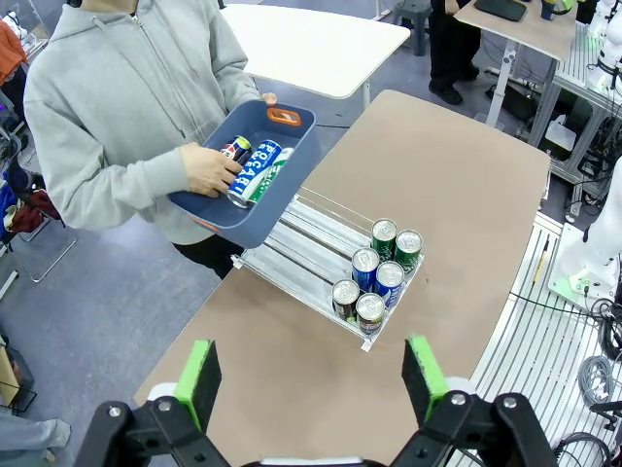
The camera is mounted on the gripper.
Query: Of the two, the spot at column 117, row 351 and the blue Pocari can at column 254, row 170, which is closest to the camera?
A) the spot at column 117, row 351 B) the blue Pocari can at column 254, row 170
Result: B) the blue Pocari can at column 254, row 170
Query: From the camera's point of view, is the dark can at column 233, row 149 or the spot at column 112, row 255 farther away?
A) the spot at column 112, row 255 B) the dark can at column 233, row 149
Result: A) the spot at column 112, row 255
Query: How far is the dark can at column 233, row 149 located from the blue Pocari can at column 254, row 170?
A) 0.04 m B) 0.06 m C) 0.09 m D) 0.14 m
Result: B) 0.06 m
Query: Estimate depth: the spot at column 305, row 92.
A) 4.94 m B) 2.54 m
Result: B) 2.54 m
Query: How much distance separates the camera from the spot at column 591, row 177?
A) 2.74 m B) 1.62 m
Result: B) 1.62 m
